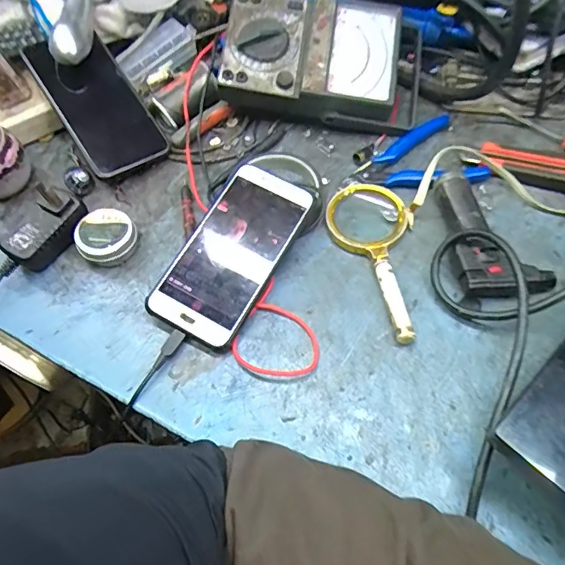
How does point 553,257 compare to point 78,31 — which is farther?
point 78,31

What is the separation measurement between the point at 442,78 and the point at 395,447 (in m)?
0.38

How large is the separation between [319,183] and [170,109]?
0.17 metres

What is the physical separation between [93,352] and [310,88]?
296mm

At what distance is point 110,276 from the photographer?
0.42 m

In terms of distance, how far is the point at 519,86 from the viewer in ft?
1.60

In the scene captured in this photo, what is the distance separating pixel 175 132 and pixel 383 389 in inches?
12.76

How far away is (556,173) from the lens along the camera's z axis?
16.81 inches

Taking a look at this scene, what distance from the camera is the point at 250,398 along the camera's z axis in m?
0.36

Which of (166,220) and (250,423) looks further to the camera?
(166,220)

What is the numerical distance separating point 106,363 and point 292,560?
0.712 ft

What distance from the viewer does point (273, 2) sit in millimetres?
468

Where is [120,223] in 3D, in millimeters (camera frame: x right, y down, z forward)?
(-140, -51, 417)

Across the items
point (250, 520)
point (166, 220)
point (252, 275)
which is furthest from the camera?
point (166, 220)

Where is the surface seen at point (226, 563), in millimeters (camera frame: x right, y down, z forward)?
(-28, 143, 245)

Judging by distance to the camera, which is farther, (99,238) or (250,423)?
(99,238)

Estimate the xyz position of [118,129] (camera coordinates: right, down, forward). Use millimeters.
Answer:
(-158, -147, 464)

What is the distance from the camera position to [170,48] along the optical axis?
508 mm

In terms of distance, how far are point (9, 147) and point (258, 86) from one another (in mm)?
228

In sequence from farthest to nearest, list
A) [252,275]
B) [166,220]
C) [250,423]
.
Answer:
[166,220], [252,275], [250,423]

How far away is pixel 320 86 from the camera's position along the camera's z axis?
43.9cm

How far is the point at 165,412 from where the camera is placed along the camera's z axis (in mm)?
356

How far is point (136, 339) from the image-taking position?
39.0 centimetres
